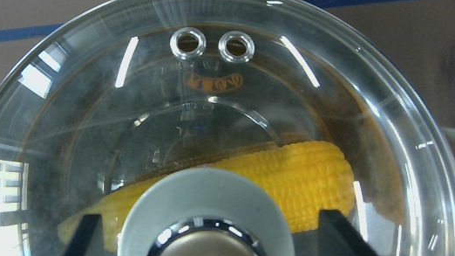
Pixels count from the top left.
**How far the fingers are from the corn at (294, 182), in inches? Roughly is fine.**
3

